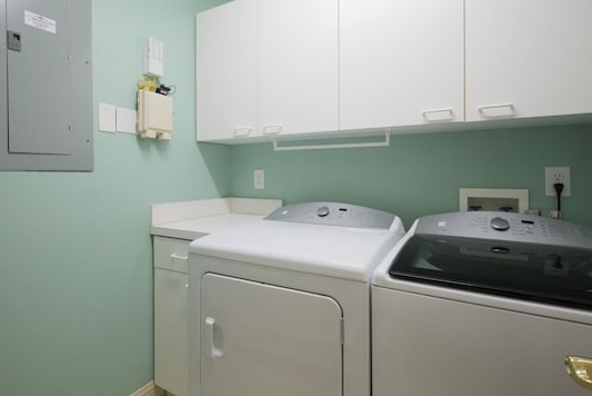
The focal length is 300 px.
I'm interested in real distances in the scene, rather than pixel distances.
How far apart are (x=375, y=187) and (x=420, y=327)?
102 cm

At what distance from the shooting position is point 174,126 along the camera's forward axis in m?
1.78

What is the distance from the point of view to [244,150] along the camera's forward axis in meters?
2.19

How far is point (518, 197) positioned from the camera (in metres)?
1.41

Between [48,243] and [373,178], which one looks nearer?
[48,243]

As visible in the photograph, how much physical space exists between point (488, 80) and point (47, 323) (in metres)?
2.06

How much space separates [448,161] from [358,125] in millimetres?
543

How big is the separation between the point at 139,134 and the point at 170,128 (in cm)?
17

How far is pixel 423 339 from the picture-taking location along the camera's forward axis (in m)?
0.82

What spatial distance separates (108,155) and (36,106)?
0.34 m

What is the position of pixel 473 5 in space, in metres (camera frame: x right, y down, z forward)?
(0.68, -0.74, 1.14)

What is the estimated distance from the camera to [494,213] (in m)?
1.26

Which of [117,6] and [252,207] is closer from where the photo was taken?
[117,6]

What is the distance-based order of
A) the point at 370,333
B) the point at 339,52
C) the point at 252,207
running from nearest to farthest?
the point at 370,333, the point at 339,52, the point at 252,207

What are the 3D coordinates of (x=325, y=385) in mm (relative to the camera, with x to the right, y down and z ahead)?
(91, 576, 945)

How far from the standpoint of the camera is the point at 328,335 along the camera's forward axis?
929 millimetres

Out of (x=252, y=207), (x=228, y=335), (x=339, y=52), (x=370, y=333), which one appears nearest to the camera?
(x=370, y=333)

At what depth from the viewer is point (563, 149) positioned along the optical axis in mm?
1329

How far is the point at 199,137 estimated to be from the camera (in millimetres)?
1919

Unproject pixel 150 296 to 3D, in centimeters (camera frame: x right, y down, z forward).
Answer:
(-83, 55, 169)

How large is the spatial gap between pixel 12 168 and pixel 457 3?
6.08ft

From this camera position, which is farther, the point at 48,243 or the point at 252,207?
the point at 252,207

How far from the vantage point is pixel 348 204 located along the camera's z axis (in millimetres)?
1696
